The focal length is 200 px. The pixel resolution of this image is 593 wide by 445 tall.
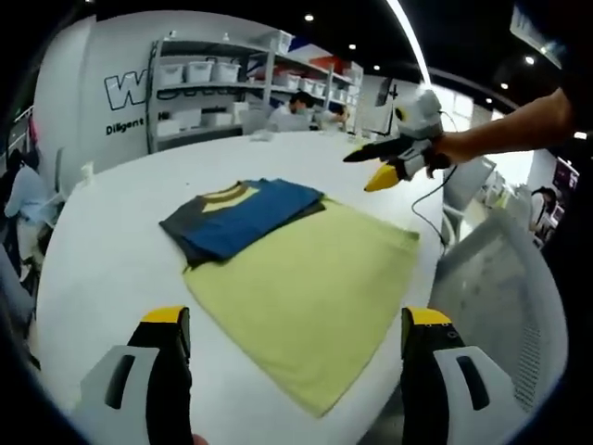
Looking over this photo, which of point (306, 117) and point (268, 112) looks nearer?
point (306, 117)

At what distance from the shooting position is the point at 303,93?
172.2cm

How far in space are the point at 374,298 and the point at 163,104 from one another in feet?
9.19

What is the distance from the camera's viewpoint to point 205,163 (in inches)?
24.80

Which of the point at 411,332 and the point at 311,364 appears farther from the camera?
the point at 311,364

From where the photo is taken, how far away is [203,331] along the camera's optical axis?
0.17 meters

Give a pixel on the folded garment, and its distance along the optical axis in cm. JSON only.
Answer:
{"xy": [243, 217], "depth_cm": 35.3}

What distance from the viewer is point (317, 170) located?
0.66m

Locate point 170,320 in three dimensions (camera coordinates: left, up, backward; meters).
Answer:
(0.068, -0.051, -0.077)

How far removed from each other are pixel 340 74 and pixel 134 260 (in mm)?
5382

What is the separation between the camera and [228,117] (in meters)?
2.11

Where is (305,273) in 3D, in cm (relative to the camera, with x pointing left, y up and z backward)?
(-0.7, -7.1, -26.4)

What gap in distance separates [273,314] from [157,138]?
2.10 m

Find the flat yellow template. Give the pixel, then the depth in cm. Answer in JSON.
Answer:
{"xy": [315, 287], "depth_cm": 24.5}

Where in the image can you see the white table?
[102, 250]

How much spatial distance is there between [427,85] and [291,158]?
18.977 ft

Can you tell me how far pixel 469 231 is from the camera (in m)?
0.75

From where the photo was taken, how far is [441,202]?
0.58 meters

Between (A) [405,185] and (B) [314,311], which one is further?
(A) [405,185]

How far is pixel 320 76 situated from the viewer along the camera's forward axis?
327.8 cm

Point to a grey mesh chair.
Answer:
(500, 297)
